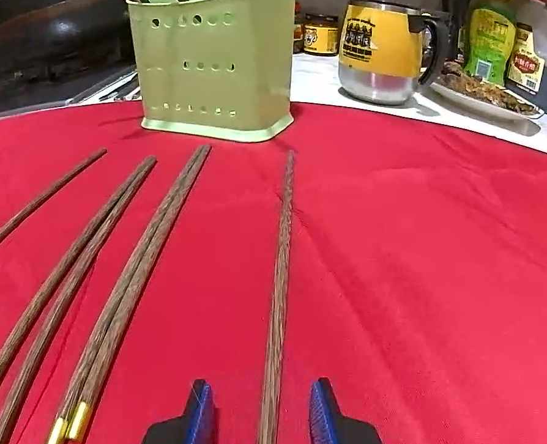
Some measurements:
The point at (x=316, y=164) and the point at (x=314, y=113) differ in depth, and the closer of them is the point at (x=316, y=164).
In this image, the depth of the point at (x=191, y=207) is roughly 0.235 m.
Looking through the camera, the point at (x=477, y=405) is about 0.126 m away.
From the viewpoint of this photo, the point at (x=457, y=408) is 0.126 m away.
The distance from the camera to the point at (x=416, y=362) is 0.145 m.
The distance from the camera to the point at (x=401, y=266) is 0.194 m.
